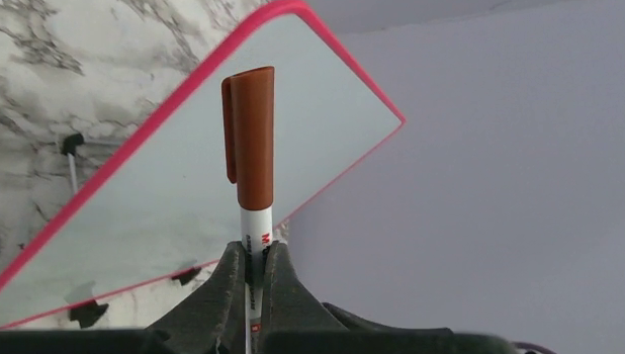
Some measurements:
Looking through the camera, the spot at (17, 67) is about 337 mm away.
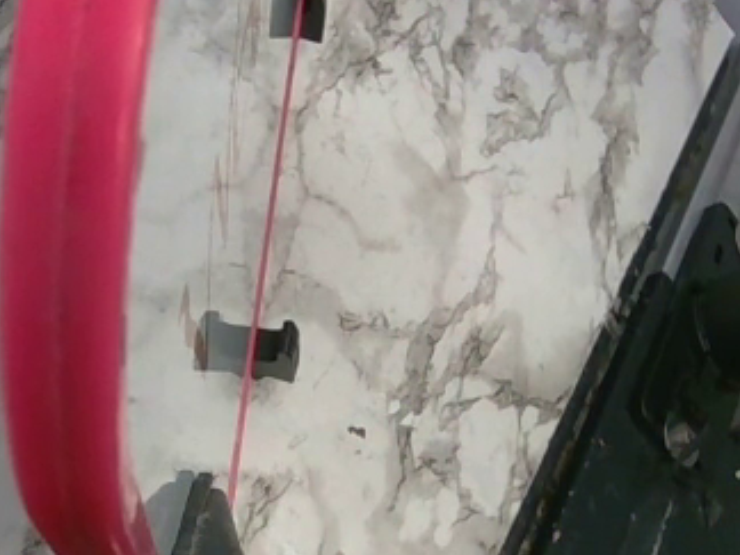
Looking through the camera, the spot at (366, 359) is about 426 mm away.
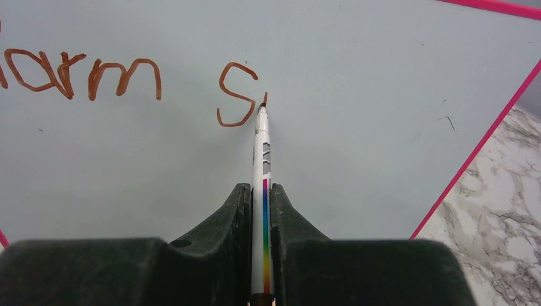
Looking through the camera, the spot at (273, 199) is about 118 mm away.
